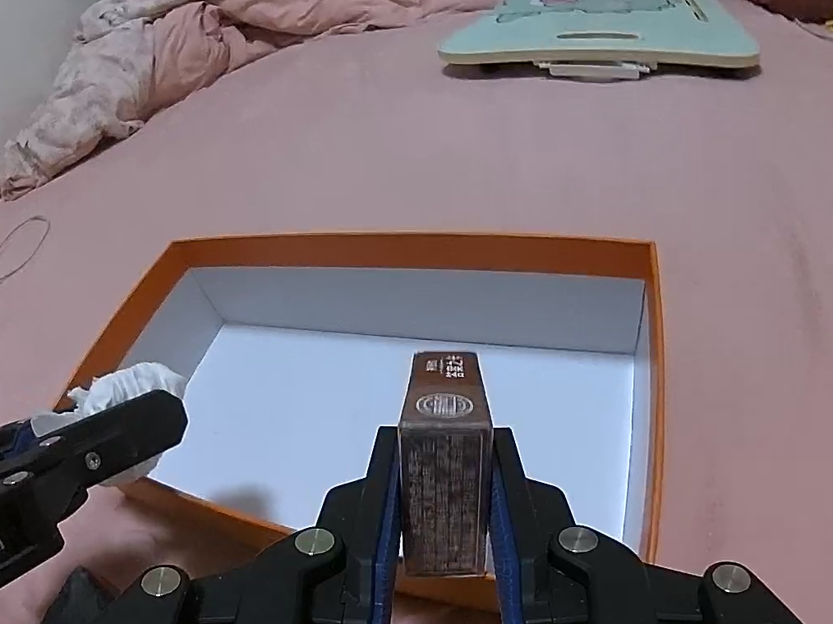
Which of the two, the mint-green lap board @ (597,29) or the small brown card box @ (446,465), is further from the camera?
mint-green lap board
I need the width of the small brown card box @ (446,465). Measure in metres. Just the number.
0.019
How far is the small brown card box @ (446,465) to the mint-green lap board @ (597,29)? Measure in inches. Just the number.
23.1
